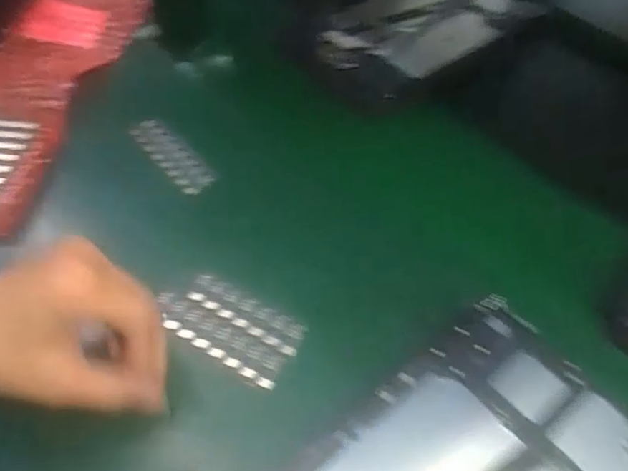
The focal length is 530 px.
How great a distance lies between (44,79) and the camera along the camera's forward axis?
467 millimetres

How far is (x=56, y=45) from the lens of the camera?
0.525 metres

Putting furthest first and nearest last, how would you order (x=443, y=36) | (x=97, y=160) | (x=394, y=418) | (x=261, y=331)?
(x=443, y=36), (x=97, y=160), (x=261, y=331), (x=394, y=418)

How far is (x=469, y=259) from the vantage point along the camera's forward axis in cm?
54.9

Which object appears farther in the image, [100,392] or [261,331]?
[261,331]

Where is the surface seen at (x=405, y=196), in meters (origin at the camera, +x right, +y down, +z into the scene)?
(0.091, -0.039, 0.526)

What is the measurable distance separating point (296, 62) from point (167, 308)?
0.269 m

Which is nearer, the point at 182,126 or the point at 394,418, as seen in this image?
the point at 394,418

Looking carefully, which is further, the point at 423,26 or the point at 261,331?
the point at 423,26

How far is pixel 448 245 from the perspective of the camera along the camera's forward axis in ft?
1.785

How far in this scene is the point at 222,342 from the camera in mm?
330

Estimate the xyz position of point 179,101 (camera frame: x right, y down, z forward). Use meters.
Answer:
(-0.119, -0.119, 0.469)

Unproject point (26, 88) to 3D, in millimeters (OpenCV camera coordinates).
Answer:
(-247, -126, 454)

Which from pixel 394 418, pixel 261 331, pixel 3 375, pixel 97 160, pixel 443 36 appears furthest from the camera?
pixel 443 36

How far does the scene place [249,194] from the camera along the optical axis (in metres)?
0.514

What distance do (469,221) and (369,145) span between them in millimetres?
132

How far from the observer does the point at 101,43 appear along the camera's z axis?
530 millimetres

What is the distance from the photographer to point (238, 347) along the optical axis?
328mm

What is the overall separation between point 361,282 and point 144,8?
371mm

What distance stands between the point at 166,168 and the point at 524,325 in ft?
0.946

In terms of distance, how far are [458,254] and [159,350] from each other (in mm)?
357

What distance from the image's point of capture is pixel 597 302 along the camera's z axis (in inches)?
13.51
